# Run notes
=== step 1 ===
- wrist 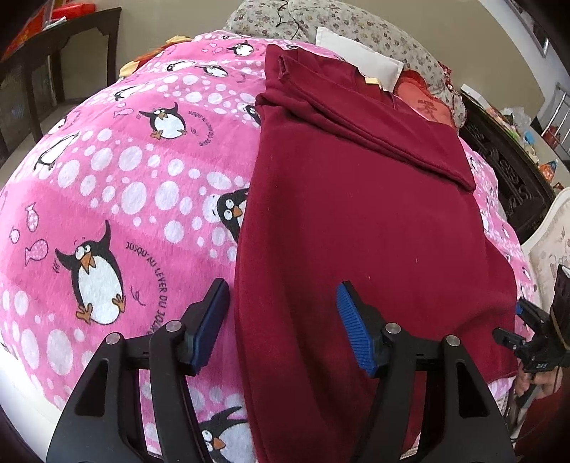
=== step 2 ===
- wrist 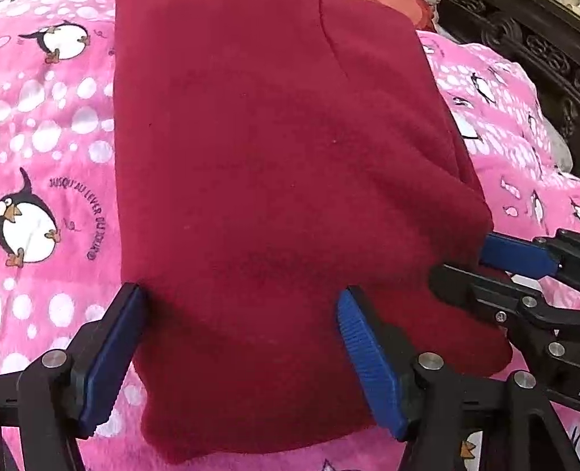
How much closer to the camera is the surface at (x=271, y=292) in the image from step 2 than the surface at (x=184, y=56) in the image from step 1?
15.8 cm

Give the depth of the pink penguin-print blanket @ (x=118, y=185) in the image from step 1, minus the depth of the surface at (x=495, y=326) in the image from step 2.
-2.3 cm

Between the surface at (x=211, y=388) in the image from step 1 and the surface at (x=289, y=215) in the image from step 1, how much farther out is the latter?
5.8 cm

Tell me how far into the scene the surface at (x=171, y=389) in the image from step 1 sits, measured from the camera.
4.6 cm

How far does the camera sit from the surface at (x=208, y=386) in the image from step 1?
8.8 cm

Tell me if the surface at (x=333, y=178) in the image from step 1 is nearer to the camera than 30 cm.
Yes

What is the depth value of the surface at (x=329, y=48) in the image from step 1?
64.5 cm

